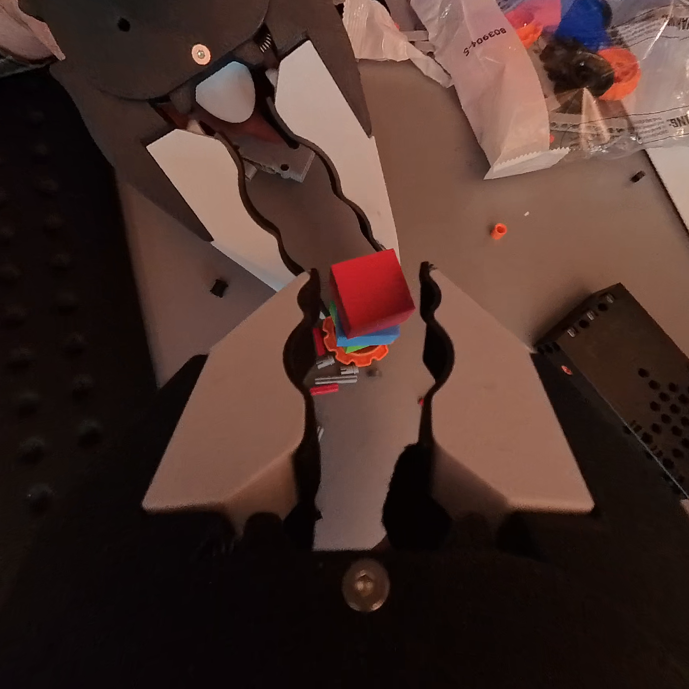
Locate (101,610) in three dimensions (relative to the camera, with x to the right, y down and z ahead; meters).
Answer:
(-0.030, 0.033, 0.055)

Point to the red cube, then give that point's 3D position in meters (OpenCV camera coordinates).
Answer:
[371, 293], at (0.010, -0.020, 0.142)

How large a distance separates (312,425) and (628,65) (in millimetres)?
314

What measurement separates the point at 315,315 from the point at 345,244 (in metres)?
0.126

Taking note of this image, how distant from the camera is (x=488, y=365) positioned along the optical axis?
8.8 centimetres

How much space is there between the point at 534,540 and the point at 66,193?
0.848ft

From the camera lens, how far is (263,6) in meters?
0.126

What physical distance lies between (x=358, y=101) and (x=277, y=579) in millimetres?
157

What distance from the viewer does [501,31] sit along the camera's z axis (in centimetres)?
22.1

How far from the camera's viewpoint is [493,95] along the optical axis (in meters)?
0.222

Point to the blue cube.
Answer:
(371, 337)

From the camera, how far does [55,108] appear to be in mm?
223

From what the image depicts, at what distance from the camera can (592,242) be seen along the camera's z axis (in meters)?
0.246

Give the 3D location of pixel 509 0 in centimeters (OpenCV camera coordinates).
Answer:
(11.7, -24.5, 25.2)

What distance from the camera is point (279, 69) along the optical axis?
0.456ft

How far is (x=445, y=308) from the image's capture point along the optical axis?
0.107 m
